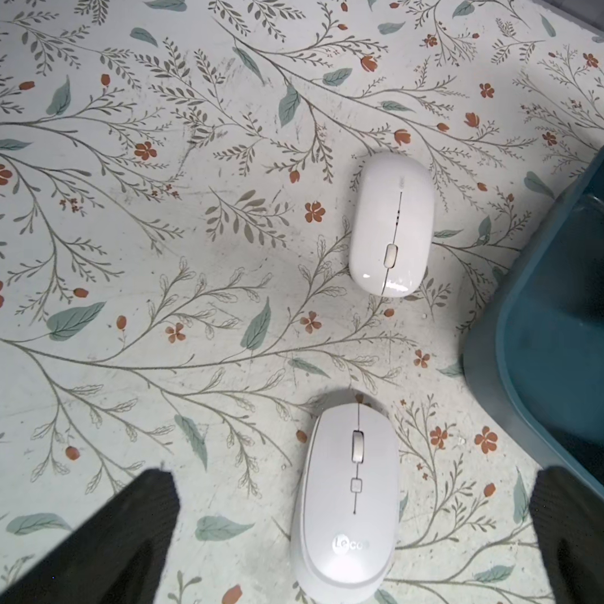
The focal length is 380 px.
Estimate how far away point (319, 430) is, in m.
0.231
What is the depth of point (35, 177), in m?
0.253
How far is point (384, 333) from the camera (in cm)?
27.4
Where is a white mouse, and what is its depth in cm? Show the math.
Location: (347, 501)
Opposite edges: (298, 497), (397, 513)
Span in the image = √((397 − 298)² + (513 − 497)²) = 100 px
True span ≈ 5.8 cm
Depth = focal length × true span / span in the image = 380 × 5.8 / 100 = 22.0 cm
